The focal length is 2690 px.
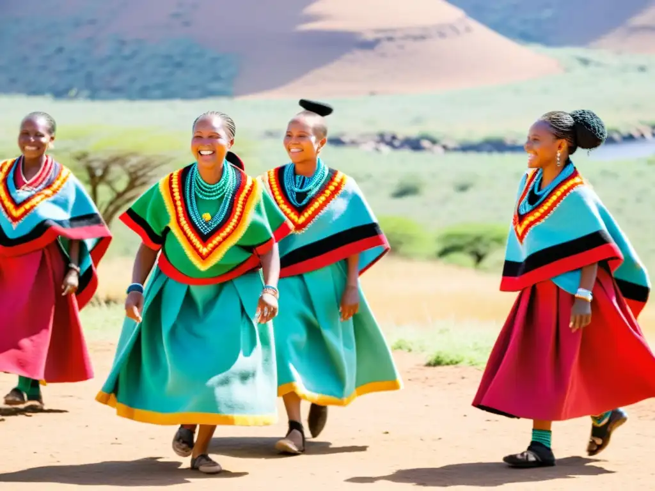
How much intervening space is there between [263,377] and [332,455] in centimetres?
175

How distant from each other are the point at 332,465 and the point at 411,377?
26.9 ft

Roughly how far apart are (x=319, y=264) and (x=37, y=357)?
2.56m

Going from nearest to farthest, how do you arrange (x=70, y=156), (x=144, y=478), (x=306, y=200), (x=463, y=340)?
(x=144, y=478), (x=306, y=200), (x=463, y=340), (x=70, y=156)

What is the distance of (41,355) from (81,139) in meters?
29.7

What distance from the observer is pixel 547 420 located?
49.7 feet

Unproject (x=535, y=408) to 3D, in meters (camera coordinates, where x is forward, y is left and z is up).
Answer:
(15.21, -1.17, -0.92)

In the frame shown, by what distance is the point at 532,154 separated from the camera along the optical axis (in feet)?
51.2

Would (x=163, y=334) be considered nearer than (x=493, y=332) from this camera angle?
Yes

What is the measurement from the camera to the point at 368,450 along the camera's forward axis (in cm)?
1675

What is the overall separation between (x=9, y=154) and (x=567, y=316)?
41450mm

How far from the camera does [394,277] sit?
53372mm

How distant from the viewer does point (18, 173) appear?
61.2 feet

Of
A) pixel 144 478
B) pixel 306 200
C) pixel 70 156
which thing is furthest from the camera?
pixel 70 156

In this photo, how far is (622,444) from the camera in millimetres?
17293

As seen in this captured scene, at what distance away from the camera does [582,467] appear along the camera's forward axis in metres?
15.5

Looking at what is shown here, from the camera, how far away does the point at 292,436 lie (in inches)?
638

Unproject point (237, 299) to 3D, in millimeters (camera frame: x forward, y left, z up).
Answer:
(14743, 492, -296)

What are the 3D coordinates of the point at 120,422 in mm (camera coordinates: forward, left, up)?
(18521, 1423, -1220)

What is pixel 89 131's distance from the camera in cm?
4986

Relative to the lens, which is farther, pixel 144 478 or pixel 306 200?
pixel 306 200

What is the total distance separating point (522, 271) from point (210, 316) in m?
2.08

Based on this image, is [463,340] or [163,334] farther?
[463,340]
